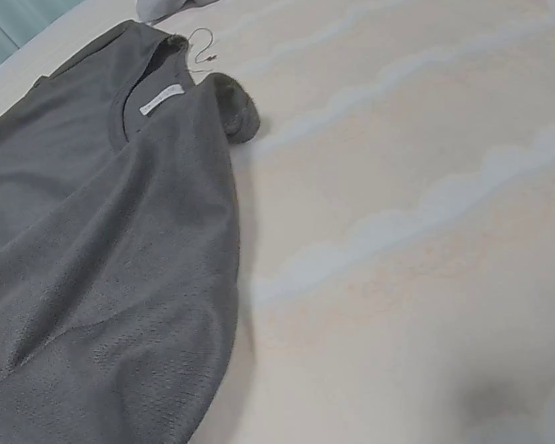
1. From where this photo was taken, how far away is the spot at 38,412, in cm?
about 9.9cm
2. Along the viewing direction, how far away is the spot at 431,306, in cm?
about 10.8cm
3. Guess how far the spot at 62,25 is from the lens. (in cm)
about 75.9cm
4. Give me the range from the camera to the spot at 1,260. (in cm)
about 16.4cm
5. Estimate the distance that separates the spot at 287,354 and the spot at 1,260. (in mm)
about 181mm
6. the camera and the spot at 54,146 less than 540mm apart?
yes
